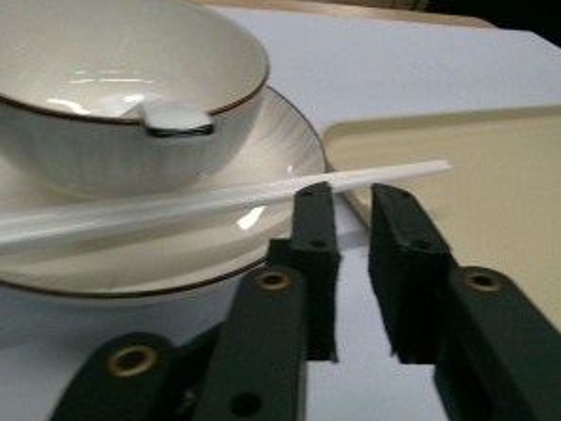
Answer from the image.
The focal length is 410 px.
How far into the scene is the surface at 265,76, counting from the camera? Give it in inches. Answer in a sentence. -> The distance from the camera to the surface at 265,76 is 6.6 in.
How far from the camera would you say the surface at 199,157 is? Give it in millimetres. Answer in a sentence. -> Seen from the camera, the surface at 199,157 lies at a depth of 151 mm.
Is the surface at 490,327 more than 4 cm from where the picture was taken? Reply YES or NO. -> YES
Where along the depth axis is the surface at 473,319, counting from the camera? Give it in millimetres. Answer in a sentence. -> The range from the camera to the surface at 473,319 is 61 mm.
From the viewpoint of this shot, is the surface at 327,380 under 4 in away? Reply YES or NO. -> NO
